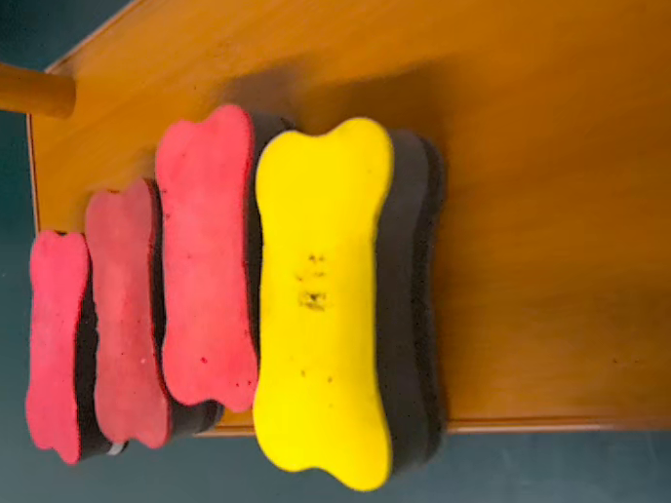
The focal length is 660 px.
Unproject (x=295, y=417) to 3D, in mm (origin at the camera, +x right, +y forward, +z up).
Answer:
(-10, 142, -34)

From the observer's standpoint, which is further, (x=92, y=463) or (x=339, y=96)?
(x=92, y=463)

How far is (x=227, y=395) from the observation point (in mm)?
158

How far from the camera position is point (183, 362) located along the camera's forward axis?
166 millimetres

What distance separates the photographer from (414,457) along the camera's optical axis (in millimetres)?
135

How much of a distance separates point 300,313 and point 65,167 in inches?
5.81

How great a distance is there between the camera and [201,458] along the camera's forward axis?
20.6cm

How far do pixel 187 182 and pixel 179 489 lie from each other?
0.334 feet

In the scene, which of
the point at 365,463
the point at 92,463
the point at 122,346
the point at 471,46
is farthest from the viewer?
the point at 92,463

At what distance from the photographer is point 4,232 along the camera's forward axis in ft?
0.96

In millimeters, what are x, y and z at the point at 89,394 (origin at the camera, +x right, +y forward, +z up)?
(-78, 195, -42)

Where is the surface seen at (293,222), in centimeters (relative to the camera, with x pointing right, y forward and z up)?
(-1.0, 14.5, 0.6)

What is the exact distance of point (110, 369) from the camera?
0.19m

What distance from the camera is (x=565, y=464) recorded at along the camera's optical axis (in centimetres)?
13.8

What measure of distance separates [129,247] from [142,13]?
83 millimetres

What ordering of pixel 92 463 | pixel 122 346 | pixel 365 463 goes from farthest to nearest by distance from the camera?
pixel 92 463 > pixel 122 346 > pixel 365 463

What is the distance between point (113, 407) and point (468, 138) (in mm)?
120

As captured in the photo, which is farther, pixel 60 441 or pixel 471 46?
pixel 60 441

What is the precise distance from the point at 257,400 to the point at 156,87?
11.3 cm

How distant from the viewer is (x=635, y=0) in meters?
0.13

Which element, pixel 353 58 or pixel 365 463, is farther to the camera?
pixel 353 58

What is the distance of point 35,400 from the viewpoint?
207 millimetres

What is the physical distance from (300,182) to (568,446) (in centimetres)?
7.4
